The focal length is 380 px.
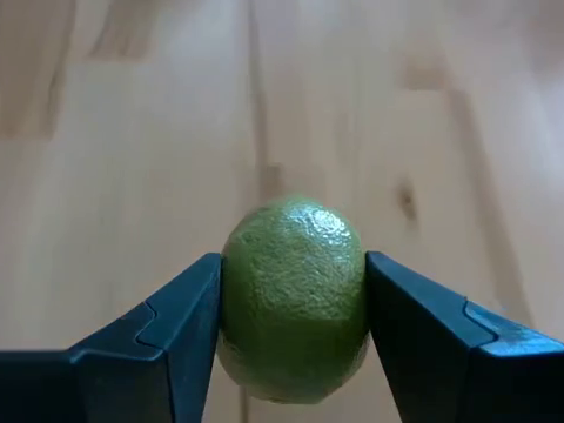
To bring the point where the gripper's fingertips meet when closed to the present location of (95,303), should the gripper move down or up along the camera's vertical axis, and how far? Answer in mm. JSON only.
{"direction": "down", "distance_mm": 20}

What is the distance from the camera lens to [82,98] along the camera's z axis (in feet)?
0.622

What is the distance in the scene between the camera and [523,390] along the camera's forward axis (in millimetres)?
51

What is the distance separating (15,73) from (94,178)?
77 mm

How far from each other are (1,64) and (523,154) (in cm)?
28.2

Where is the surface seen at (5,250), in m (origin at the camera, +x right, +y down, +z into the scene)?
(-0.119, 0.017, 0.157)

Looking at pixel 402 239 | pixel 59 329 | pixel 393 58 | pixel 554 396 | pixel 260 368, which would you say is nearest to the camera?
pixel 554 396

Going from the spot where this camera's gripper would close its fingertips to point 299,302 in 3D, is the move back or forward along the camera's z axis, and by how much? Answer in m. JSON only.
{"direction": "back", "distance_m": 0.020}

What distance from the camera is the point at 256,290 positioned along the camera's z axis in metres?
0.092

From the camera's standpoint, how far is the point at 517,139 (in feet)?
0.712

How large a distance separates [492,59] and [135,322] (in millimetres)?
257

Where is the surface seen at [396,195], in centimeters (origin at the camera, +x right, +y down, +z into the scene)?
(5.7, -0.8, 19.3)

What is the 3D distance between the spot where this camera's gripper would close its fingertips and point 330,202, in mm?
83

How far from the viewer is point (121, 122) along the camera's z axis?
0.614ft

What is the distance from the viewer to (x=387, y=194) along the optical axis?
0.193 m

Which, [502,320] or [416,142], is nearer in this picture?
[502,320]

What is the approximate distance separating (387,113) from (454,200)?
0.058m

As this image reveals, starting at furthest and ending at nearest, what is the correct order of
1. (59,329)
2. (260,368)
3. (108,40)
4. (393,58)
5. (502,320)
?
(393,58)
(108,40)
(59,329)
(260,368)
(502,320)

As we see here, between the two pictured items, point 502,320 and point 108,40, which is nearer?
point 502,320

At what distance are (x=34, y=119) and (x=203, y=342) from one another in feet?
0.537

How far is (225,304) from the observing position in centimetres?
9.5

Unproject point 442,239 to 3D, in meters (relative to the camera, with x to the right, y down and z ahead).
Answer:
(0.077, 0.013, 0.187)

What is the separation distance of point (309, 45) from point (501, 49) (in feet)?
0.399

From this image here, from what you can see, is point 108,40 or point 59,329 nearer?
point 59,329

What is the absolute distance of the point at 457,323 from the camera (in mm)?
67

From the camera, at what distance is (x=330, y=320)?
9.0 cm

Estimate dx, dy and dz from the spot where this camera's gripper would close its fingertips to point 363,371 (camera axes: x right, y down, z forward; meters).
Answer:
(0.029, 0.048, 0.050)
